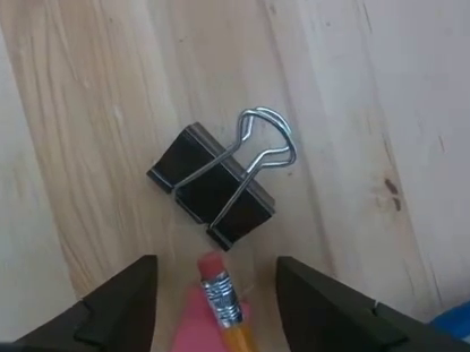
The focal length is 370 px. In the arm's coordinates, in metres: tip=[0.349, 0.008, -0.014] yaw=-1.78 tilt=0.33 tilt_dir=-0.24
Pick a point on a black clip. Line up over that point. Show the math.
Black clip: at (215, 187)
Spot straight below the gripper: (217, 267)
Error right in the picture ≈ -0.002 m
Error up in the picture ≈ 0.024 m
Picture right, in the arm's axes = (cos(yaw), sin(yaw)) = (cos(-1.78), sin(-1.78)) = (-0.208, -0.978)
Picture up, in the arm's axes = (-sin(yaw), cos(yaw)) = (0.978, -0.208)
Move = error right * picture right + error up * picture up = -0.002 * (-0.208, -0.978) + 0.024 * (0.978, -0.208) = (0.024, -0.003) m
New position = tip + move = (0.349, 0.008) + (0.024, -0.003) = (0.373, 0.005) m
Length of the move = sqrt(0.024^2 + (-0.003)^2) = 0.024 m
Already lined up (within 0.02 m)? 0.024 >= 0.02, so no
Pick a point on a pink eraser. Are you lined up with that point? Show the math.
Pink eraser: at (184, 351)
Spot straight below the gripper: (217, 267)
Error right in the picture ≈ -0.010 m
Error up in the picture ≈ -0.025 m
Picture right, in the arm's axes = (cos(yaw), sin(yaw)) = (cos(-1.78), sin(-1.78)) = (-0.208, -0.978)
Picture up, in the arm's axes = (-sin(yaw), cos(yaw)) = (0.978, -0.208)
Move = error right * picture right + error up * picture up = -0.010 * (-0.208, -0.978) + (-0.025) * (0.978, -0.208) = (-0.022, 0.015) m
New position = tip + move = (0.349, 0.008) + (-0.022, 0.015) = (0.327, 0.023) m
Length of the move = sqrt((-0.022)^2 + 0.015^2) = 0.027 m
Lined up (within 0.02 m)? 0.027 >= 0.02, so no
